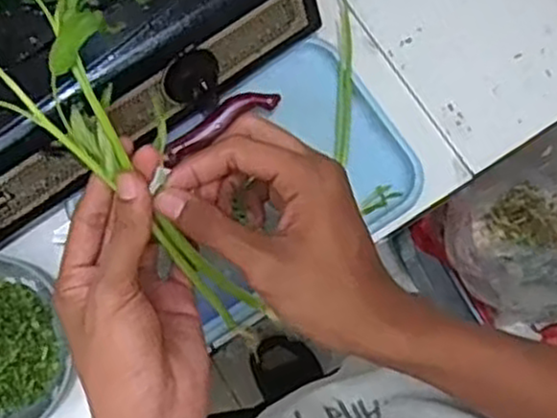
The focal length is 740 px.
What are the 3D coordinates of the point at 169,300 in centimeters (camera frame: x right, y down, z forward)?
(-6.2, 5.1, 41.7)

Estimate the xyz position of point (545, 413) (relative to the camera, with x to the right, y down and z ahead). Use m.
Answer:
(0.131, 0.100, 0.380)

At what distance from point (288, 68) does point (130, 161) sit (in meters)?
0.38

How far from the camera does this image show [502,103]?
74.7 cm

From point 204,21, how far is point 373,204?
236 millimetres

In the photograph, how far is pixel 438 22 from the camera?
760mm

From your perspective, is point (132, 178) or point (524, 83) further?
point (524, 83)

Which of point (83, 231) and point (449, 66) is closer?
point (83, 231)

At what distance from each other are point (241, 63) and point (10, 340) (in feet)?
1.05

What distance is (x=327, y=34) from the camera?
2.445 feet

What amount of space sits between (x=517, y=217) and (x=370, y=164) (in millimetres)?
533

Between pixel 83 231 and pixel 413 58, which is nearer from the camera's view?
pixel 83 231

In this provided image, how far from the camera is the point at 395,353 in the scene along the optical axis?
37.9 cm

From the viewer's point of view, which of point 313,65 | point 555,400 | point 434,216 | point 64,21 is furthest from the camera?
point 434,216

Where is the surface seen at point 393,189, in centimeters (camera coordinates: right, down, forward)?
(10.9, -1.9, 71.6)

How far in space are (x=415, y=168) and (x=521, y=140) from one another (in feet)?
0.38

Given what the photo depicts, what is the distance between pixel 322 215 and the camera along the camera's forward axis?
0.36 metres

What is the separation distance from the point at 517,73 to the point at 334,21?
0.19 meters

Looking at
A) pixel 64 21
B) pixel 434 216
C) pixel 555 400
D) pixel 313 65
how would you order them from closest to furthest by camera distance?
pixel 64 21 → pixel 555 400 → pixel 313 65 → pixel 434 216

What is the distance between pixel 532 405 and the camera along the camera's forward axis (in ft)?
1.25

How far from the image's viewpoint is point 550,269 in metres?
1.06

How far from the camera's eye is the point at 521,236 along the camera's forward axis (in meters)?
1.16

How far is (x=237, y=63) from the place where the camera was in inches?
26.44
